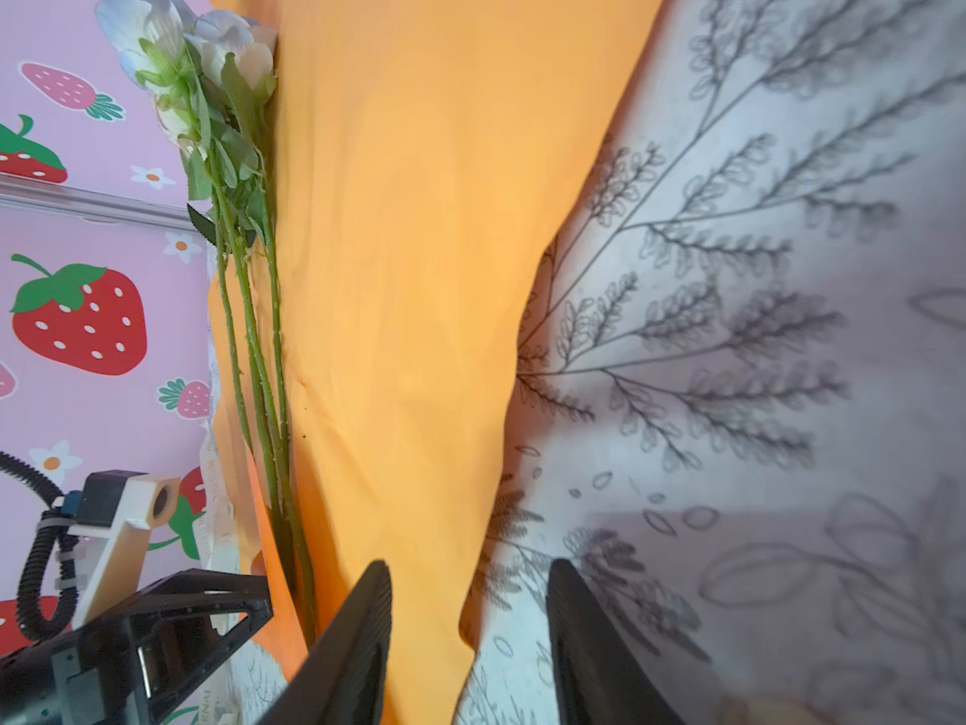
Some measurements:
**Question:** Report the distance the bouquet lies ahead of the fingertips along the gripper's heading. Answer in millimeters. Number only.
**Answer:** 270

**Question:** Looking at the image, how far left or right of the fingertips is the bouquet? Answer in millimeters.
**Answer:** 179 to the left

**Question:** how far up or down should you move the gripper, in its own frame, to line up on the bouquet? Answer in millimeters.
**Answer:** 129 up

